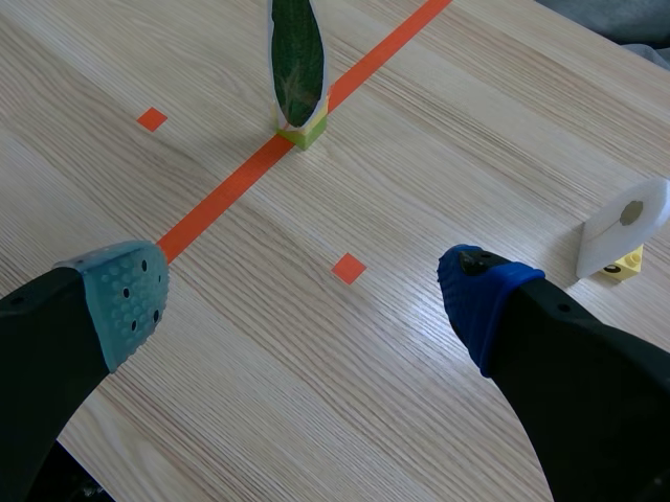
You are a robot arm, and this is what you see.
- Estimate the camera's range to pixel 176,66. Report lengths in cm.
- About 38.6 cm from the camera.
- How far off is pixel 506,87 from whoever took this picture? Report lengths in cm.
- The camera is 41.2 cm from pixel 506,87.
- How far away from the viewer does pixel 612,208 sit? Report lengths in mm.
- Roughly 309 mm.
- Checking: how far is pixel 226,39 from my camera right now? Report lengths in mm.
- It's roughly 405 mm from the lens.
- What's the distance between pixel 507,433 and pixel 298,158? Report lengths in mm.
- Just about 268 mm.
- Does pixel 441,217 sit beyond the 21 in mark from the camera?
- no
